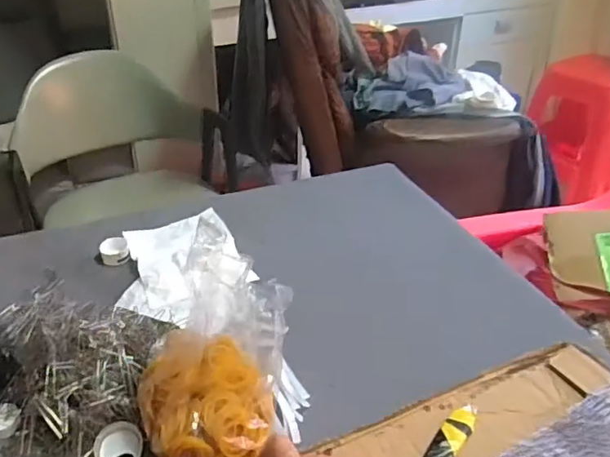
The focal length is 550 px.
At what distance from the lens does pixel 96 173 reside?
160.8 cm

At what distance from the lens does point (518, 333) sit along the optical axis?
0.682 meters

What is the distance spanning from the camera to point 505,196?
1.398 metres

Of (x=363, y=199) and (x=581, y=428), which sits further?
(x=363, y=199)

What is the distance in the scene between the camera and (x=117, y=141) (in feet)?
4.774

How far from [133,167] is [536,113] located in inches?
64.12

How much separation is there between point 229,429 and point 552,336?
15.65 inches

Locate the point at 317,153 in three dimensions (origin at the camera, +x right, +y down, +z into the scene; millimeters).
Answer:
(22, -178, 1277)

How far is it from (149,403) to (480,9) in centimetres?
213.6

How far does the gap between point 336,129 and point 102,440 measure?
96.0cm

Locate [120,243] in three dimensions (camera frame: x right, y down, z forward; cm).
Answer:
(-24.9, 2.0, 70.9)

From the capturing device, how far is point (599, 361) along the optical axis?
59.3cm

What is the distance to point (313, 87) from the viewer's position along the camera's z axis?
47.64 inches

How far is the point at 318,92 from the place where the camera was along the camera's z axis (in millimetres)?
1220

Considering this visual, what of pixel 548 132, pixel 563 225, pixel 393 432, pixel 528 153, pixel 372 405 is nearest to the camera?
pixel 393 432

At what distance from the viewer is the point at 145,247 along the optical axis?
70.5 centimetres

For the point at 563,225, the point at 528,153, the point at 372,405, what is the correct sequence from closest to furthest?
the point at 372,405 < the point at 563,225 < the point at 528,153

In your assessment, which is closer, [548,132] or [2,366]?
[2,366]

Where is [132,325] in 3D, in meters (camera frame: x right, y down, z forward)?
(-0.181, 0.100, 0.557)

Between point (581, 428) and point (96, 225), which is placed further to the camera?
point (96, 225)

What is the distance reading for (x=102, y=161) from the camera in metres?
1.610

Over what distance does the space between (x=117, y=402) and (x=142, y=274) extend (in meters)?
0.196

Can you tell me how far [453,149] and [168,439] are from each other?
104.6 cm
